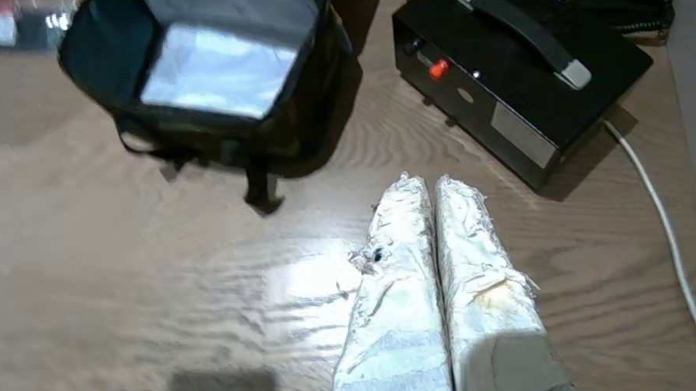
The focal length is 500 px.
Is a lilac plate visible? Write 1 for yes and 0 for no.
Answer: 0
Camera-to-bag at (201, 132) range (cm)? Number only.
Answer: 64.1
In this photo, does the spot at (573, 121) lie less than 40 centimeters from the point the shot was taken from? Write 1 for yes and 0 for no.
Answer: 0
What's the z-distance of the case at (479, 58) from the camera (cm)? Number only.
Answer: 60.9
